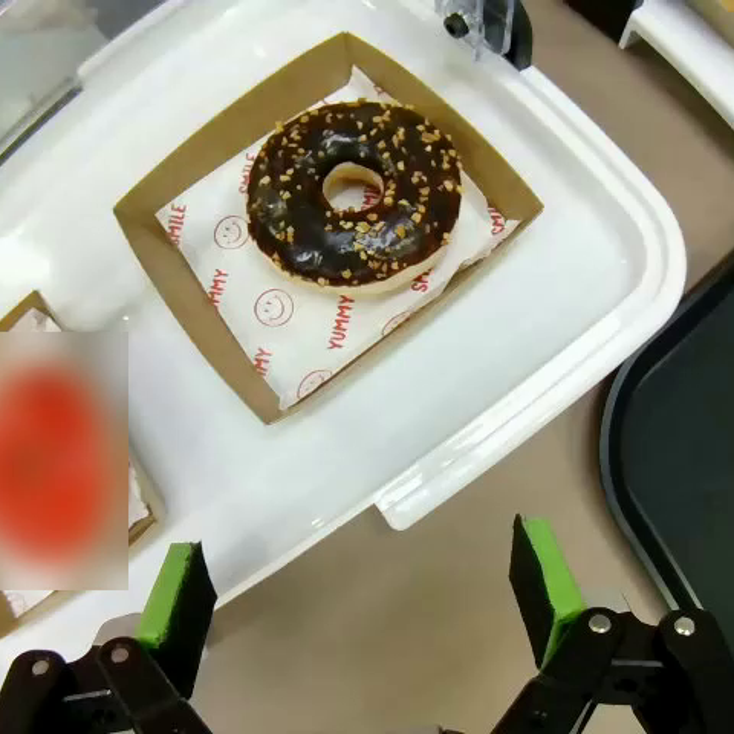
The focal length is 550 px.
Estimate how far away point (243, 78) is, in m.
0.274
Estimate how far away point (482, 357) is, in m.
0.229
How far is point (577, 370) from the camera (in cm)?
20.5
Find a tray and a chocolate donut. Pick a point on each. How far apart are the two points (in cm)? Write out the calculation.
Tray: pixel (584, 286), depth ~ 22.1 cm
Chocolate donut: pixel (389, 146), depth ~ 21.7 cm
Offset in the image plane ~ 10.4 cm
Depth offset = 22.1 - 21.7 = 0.4 cm
Total distance = sqrt(offset in the image plane**2 + depth offset**2) = sqrt(10.4**2 + 0.4**2) = 10.4 cm
